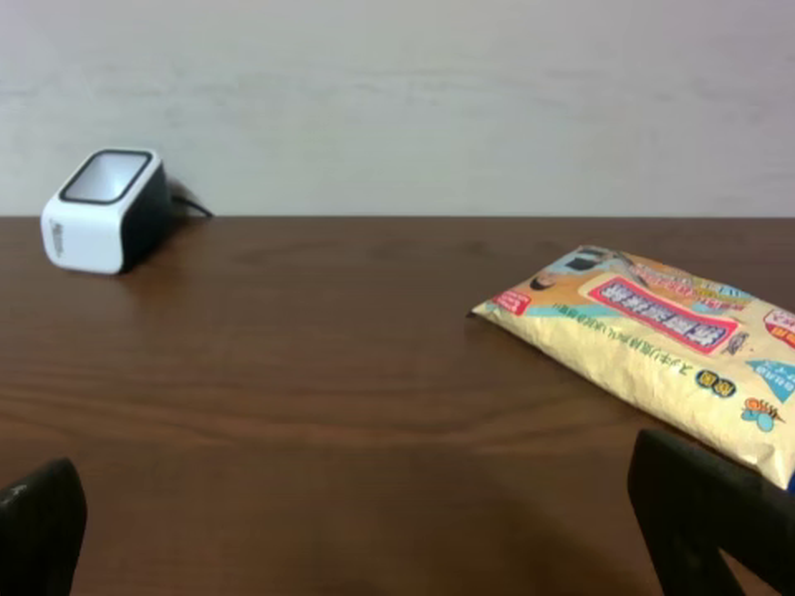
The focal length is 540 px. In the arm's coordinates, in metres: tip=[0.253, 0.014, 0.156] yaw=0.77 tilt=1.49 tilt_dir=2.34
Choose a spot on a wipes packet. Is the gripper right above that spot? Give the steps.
Wipes packet: at (696, 350)
Where the gripper would land: below the picture
Error right in the picture ≈ 0.216 m
Error up in the picture ≈ 0.204 m
Picture right, in the arm's axes = (cos(yaw), sin(yaw)) = (cos(0.77), sin(0.77)) = (0.718, 0.696)
Picture up, in the arm's axes = (-sin(yaw), cos(yaw)) = (-0.696, 0.718)
Move = error right * picture right + error up * picture up = 0.216 * (0.718, 0.696) + 0.204 * (-0.696, 0.718) = (0.013, 0.297) m
New position = tip + move = (0.253, 0.014) + (0.013, 0.297) = (0.266, 0.311) m
Distance to move = sqrt(0.013^2 + 0.297^2) = 0.297 m
Lined up (within 0.02 m)? 0.297 >= 0.02, so no
